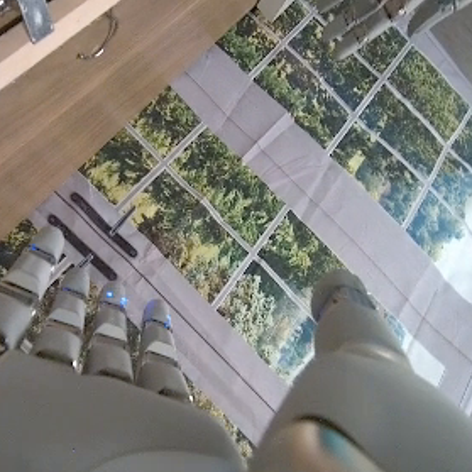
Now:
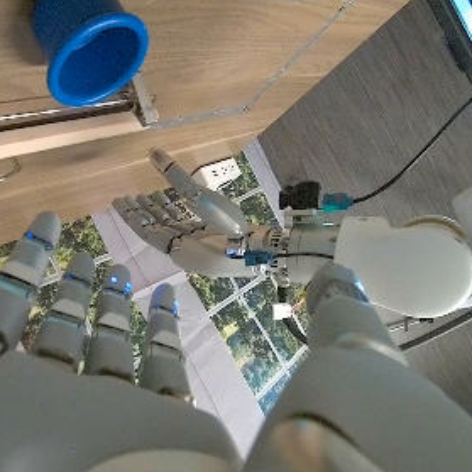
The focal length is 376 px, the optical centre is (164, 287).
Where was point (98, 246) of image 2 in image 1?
[189, 117]
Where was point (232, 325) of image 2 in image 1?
[357, 156]
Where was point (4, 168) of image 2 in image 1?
[99, 34]
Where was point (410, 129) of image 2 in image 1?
out of view
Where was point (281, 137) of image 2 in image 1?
out of view
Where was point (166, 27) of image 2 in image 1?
out of view
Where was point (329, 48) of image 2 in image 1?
out of view
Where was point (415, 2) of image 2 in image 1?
out of view
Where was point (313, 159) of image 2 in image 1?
out of view
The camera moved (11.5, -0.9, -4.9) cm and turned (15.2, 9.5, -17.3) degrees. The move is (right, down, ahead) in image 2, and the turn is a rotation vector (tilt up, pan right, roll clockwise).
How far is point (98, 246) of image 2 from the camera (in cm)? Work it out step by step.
Same point in image 1: (189, 117)
Lens distortion: small, but non-square pixels can throw off triangulation
Depth by eye ≈ 74.8 cm
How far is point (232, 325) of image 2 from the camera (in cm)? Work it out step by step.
Same point in image 1: (357, 156)
Lens distortion: small, but non-square pixels can throw off triangulation
Depth by eye ≈ 86.5 cm
